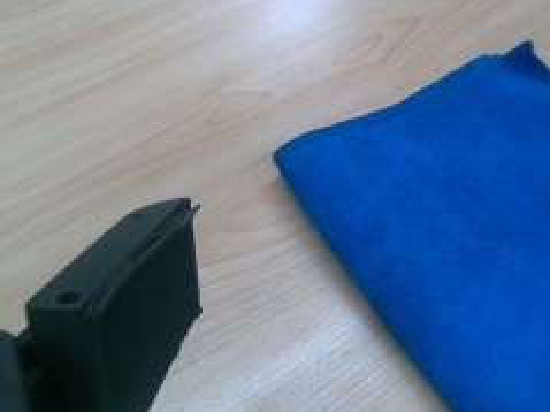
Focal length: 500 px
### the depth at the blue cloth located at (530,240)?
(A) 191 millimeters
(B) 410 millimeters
(A) 191 millimeters

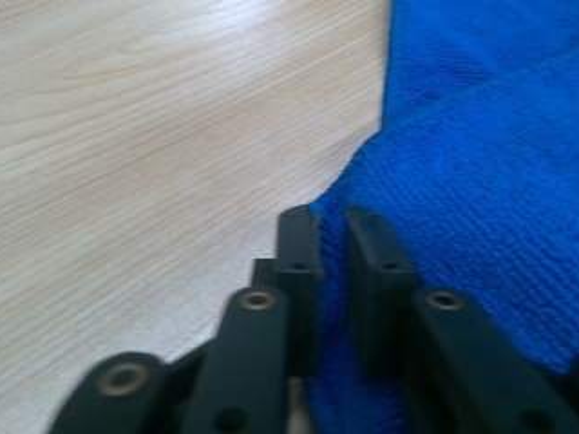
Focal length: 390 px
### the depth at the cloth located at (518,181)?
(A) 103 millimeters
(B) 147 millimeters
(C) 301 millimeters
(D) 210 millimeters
(A) 103 millimeters

